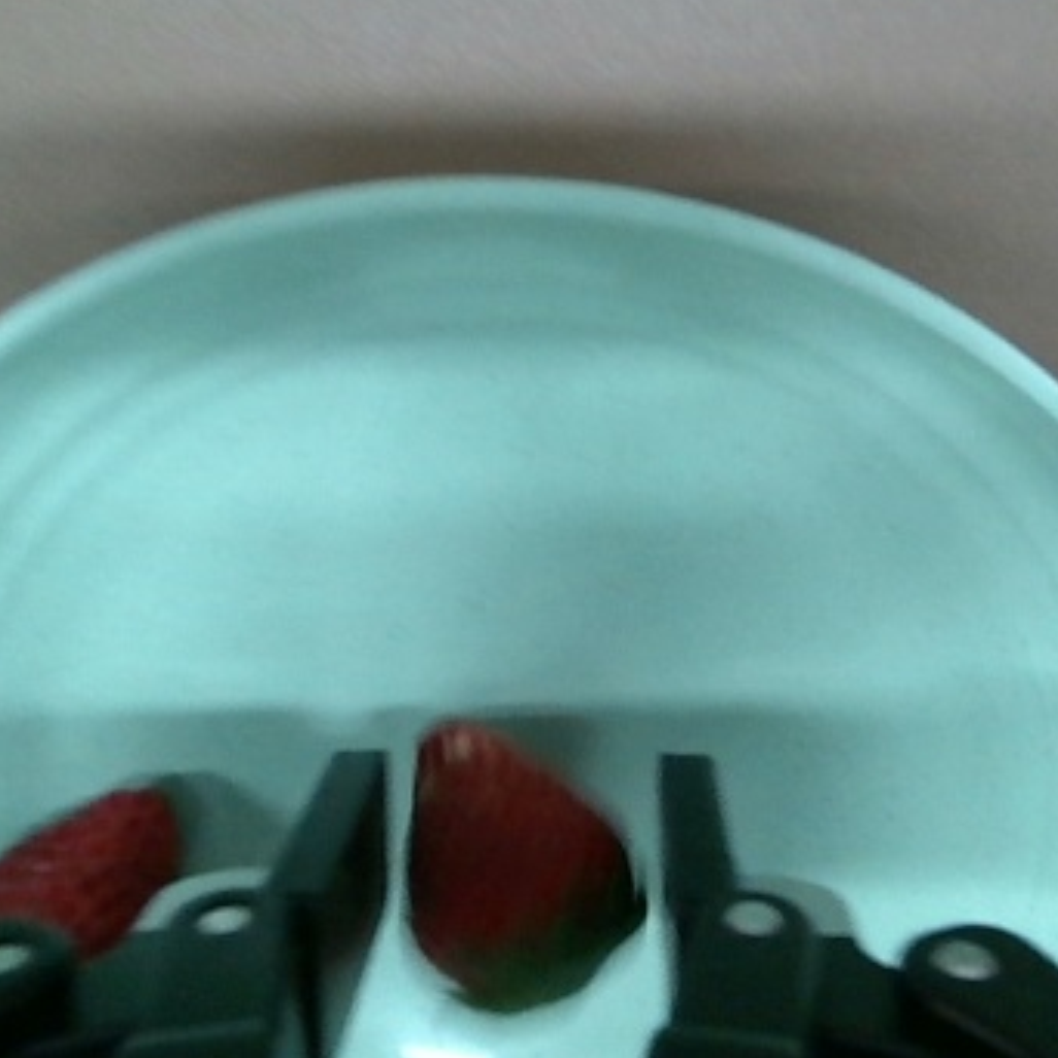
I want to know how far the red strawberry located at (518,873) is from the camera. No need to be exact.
14 centimetres or so.

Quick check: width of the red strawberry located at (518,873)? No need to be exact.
Around 3 centimetres, I'd say.

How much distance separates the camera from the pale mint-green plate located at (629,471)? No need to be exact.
Its depth is about 16 centimetres.

